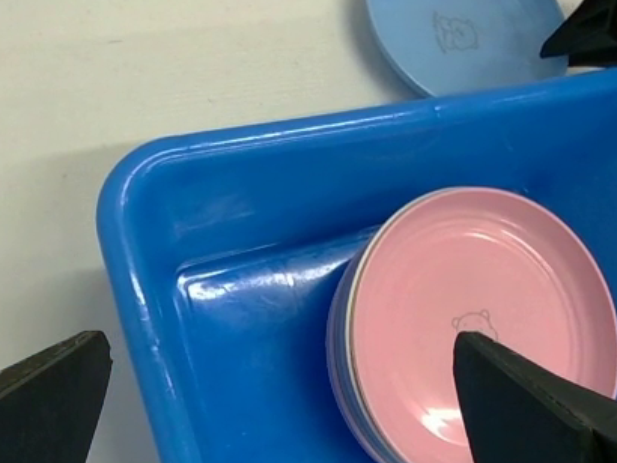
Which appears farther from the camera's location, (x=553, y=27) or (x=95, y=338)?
(x=553, y=27)

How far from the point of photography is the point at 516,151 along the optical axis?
0.434 metres

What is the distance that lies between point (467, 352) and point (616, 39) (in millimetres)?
442

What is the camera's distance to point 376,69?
50.5 centimetres

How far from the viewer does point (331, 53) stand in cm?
49.7

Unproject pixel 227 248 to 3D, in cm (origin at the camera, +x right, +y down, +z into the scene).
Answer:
(-5.4, 1.2, 39.7)

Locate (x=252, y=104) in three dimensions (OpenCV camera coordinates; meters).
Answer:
(-0.043, -0.097, 0.461)

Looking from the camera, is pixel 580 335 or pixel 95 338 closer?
pixel 95 338

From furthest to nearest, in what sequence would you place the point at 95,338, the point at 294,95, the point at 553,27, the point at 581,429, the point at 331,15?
the point at 553,27 → the point at 331,15 → the point at 294,95 → the point at 95,338 → the point at 581,429

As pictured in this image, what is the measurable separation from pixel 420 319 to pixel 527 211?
10.7 centimetres

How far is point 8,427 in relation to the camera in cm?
9.4

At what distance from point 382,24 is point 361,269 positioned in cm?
25.8

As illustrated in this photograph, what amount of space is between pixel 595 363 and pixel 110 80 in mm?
398

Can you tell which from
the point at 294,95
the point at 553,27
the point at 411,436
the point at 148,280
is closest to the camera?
the point at 148,280

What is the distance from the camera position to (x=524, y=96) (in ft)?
1.233

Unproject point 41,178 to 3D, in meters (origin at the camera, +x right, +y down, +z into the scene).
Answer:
(-0.179, -0.035, 0.397)

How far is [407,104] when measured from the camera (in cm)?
34.7

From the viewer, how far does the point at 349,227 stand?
441 millimetres

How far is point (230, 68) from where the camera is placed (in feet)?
1.527

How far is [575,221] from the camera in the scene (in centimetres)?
48.3

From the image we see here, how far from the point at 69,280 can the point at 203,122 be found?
150 mm

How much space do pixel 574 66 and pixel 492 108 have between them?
0.227 m

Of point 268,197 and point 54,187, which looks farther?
point 54,187
